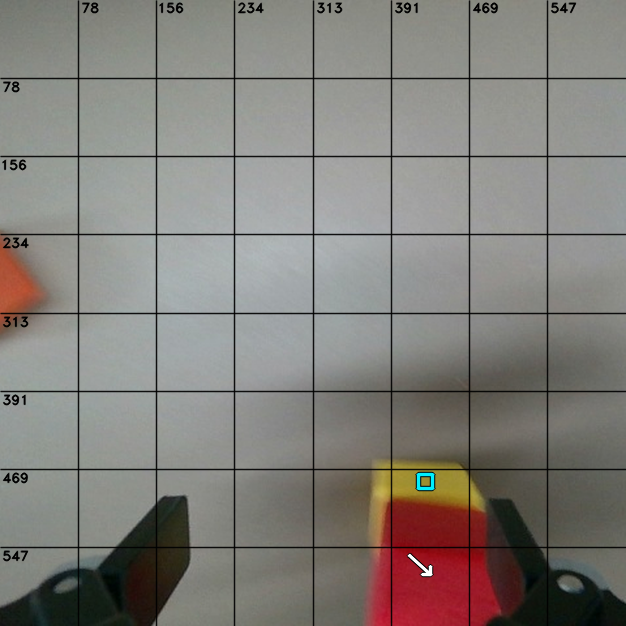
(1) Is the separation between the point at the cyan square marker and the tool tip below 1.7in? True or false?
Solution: False.
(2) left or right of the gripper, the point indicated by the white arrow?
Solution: Right.
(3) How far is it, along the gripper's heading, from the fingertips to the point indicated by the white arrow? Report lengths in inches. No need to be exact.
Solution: 1in.
